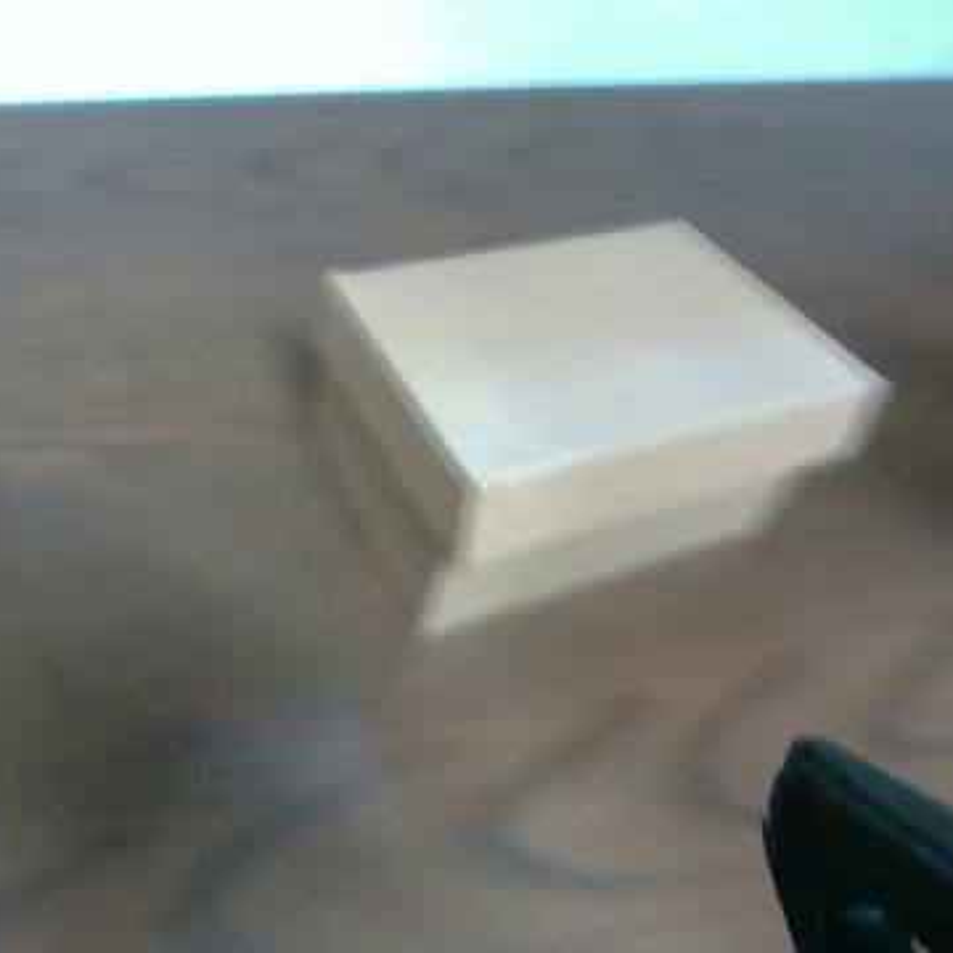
**How far forward of the tool tip is the box at <586, 398>, along the tool axis? No need to be exact.**
approx. 24 cm

**Would the gripper have to move left or right to meet the box at <586, 398>?**
right

